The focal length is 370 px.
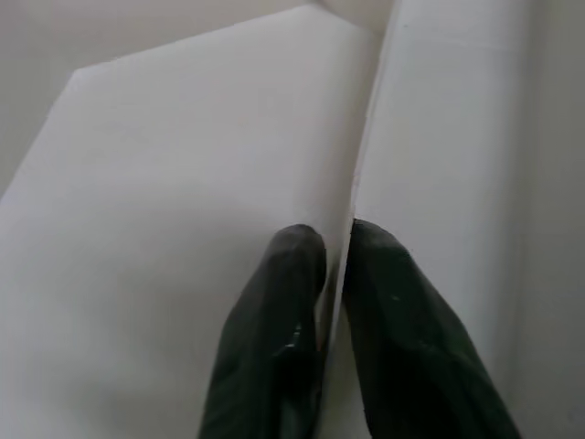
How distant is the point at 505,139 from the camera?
0.344 feet

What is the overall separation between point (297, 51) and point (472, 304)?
0.136 metres

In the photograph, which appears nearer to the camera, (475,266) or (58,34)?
(475,266)

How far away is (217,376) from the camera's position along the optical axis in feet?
0.224

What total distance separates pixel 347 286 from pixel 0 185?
0.217m

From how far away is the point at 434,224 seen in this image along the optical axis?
113 millimetres

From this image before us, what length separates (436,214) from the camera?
0.115m

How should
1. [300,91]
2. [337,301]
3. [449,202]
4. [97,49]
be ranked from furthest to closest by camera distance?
[97,49] → [300,91] → [449,202] → [337,301]

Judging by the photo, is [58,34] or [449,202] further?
[58,34]

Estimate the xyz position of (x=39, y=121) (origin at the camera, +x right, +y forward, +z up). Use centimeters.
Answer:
(-15.6, 22.6, 6.0)

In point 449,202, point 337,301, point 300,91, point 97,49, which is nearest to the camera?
point 337,301

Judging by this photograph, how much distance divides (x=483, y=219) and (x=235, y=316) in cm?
8.3

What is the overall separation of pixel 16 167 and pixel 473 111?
0.242m

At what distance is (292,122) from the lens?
0.504ft

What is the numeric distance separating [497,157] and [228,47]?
0.153m

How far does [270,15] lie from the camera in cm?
19.4

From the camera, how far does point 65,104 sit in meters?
0.229

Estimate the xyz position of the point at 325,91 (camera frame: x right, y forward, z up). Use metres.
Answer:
(0.012, 0.156, 0.054)

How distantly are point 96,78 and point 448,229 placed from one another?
0.225 m

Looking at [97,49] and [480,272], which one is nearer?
[480,272]

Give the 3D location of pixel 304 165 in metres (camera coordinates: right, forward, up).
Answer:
(0.003, 0.140, 0.020)

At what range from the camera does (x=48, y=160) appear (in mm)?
214

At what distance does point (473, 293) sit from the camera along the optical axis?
10.2 centimetres
